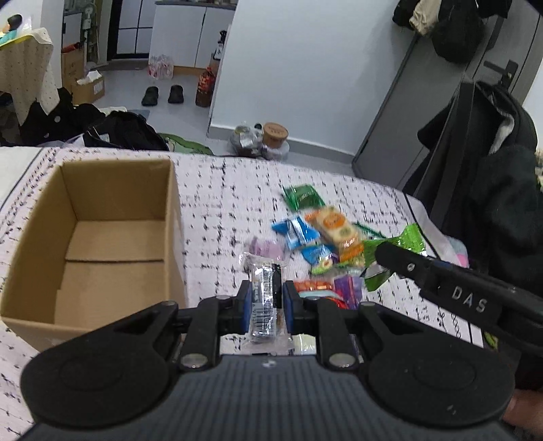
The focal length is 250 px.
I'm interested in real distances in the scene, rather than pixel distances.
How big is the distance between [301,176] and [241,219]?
0.159m

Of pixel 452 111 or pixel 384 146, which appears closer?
pixel 452 111

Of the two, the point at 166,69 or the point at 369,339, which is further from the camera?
the point at 166,69

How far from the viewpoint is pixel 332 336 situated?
7.2cm

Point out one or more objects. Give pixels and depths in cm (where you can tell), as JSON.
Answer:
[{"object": "clear-wrapped black snack bar", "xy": [266, 295]}, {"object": "open brown cardboard box", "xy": [102, 237], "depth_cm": 28.0}, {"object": "patterned white cloth", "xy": [231, 190], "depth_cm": 40.0}]

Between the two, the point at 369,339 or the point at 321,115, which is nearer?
the point at 369,339

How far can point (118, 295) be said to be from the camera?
239 mm

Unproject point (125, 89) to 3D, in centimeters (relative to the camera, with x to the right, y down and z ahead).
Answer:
(-118.2, -113.8, 161.4)

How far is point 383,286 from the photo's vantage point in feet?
1.053

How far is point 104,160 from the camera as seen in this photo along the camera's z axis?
247mm

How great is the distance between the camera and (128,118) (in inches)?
36.65

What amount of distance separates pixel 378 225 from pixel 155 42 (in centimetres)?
253.7

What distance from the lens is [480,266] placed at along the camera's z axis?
1.246ft

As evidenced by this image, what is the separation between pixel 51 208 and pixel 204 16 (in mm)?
2386

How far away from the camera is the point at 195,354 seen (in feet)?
0.203

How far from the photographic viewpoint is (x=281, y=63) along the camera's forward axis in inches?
42.67

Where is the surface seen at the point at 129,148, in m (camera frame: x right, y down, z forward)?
(-0.571, -0.322, 0.896)

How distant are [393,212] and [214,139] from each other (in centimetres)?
115.5
